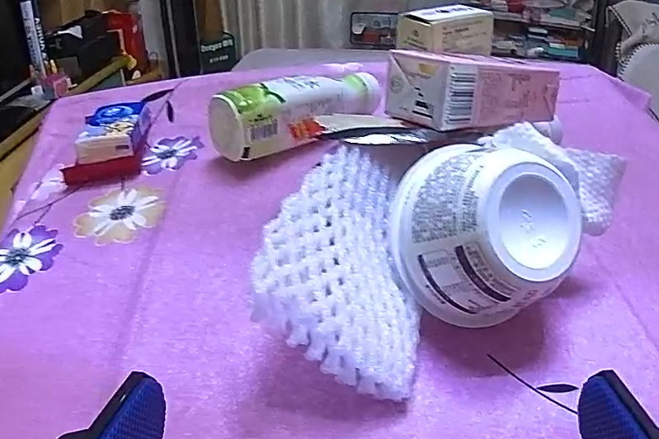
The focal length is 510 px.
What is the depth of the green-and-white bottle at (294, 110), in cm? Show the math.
Real size ≈ 5.4 cm
Endpoints: (286, 76), (302, 143)
Apparent size = sqrt((302 - 286)^2 + (143 - 76)^2) = 69 px
Distance from the camera = focal length * real size / apparent size = 510 * 5.4 / 69 = 39.9 cm
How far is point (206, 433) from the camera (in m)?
0.199
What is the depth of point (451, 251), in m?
0.210
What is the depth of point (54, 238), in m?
0.309
